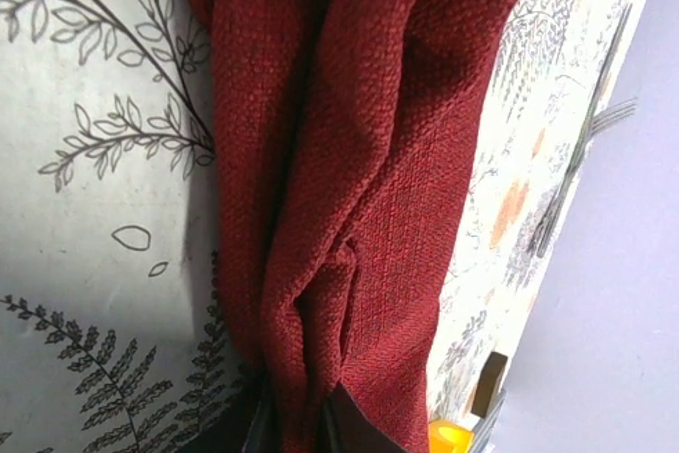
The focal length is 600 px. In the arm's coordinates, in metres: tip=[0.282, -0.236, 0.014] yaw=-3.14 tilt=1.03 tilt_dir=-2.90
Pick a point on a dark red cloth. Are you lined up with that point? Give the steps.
Dark red cloth: pixel (356, 45)
Where the gripper would land, going straight down: (271, 367)
Gap right in the picture ≈ -0.007 m (as if seen from straight overhead; perspective puts the point's pixel right of the landing spot)
Gap up in the picture ≈ 0.083 m
Picture right, in the arm's axes = (cos(yaw), sin(yaw)) = (cos(-3.14), sin(-3.14)) = (-1.000, -0.002)
Picture up, in the arm's axes = (-sin(yaw), cos(yaw)) = (0.002, -1.000)
Move = gap right * picture right + gap up * picture up = -0.007 * (-1.000, -0.002) + 0.083 * (0.002, -1.000) = (0.007, -0.083) m
Goal = tip + move = (0.282, -0.236) + (0.007, -0.083) = (0.289, -0.319) m
Distance to move = sqrt(0.007^2 + (-0.083)^2) = 0.083 m
Lined up (within 0.02 m)? 0.083 >= 0.02, so no
